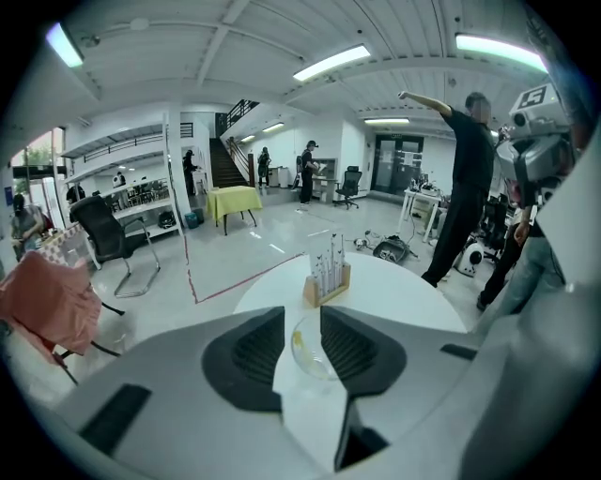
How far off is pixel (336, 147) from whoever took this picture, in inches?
134.8 inches

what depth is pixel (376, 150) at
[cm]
469.0 centimeters

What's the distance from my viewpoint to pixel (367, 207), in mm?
3826 millimeters

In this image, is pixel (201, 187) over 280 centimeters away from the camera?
yes

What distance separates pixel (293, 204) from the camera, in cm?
376.0 centimeters

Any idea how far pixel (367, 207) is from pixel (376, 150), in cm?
295.9 centimeters

